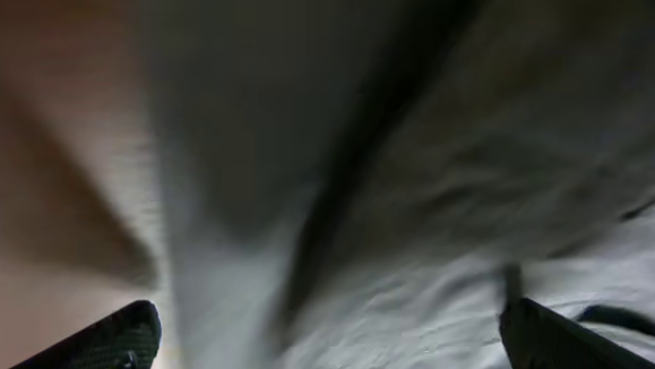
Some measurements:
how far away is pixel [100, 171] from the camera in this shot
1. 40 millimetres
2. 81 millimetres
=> 2
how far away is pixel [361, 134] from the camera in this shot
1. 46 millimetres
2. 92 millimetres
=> 2
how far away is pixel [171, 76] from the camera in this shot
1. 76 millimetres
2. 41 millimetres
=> 1
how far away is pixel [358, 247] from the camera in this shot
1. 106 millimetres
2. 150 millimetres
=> 1
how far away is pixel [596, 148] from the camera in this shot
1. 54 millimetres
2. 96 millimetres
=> 2
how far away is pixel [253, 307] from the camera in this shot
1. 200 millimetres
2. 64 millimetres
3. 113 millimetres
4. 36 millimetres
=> 3
